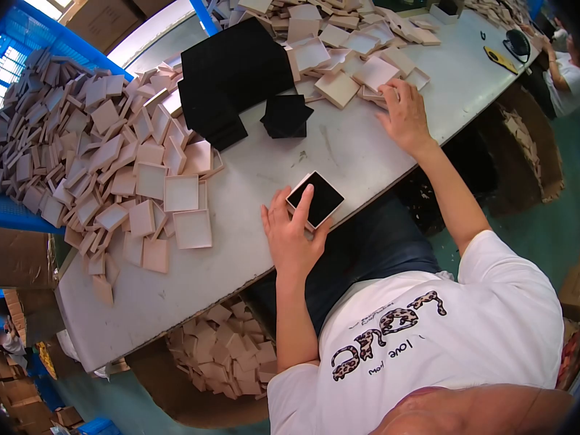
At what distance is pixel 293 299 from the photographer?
369 millimetres

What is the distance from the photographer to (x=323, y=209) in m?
0.386

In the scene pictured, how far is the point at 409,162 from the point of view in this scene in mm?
408

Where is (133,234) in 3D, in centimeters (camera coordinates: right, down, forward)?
(-35.8, 4.0, 42.3)

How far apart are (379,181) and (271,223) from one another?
22.3cm

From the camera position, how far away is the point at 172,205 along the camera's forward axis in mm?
423

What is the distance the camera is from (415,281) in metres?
0.343

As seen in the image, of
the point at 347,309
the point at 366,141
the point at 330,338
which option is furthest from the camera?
the point at 366,141

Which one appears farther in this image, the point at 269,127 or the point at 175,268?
the point at 175,268

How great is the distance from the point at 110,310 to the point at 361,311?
672 mm

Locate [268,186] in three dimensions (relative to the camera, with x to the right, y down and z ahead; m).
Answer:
(-0.042, -0.061, 0.436)

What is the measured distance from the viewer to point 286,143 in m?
0.441

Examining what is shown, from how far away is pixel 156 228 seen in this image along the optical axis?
1.413 feet

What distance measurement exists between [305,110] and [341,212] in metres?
0.199

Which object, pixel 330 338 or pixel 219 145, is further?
pixel 219 145

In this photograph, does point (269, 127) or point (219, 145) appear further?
point (219, 145)

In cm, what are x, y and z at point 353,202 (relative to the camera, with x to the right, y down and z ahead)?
(12.0, -2.8, 41.0)

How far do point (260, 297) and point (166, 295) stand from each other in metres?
0.267

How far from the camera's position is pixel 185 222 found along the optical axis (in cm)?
41.2

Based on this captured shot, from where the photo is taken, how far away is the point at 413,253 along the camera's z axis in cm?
45.6

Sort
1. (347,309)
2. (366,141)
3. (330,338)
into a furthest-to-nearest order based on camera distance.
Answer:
1. (366,141)
2. (347,309)
3. (330,338)

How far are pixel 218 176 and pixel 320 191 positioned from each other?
0.220 m

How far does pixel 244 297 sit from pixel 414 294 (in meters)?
0.480
